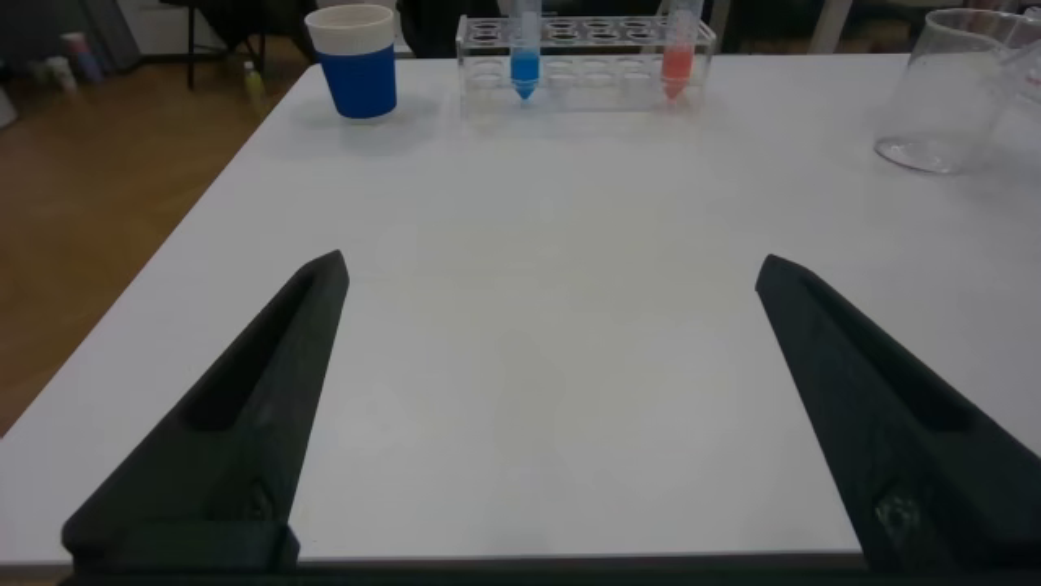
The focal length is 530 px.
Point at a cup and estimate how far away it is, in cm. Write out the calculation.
Position in the image: (352, 30)
Endpoints: (320, 62), (393, 60)
Apparent size = √((393 - 320)² + (62 - 60)²) = 73 px
Real size ≈ 6.4 cm
Distance = focal length × real size / apparent size = 530 × 6.4 / 73 = 46.5 cm
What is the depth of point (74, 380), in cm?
28.1
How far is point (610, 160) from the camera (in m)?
0.447
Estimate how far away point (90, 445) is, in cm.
25.1
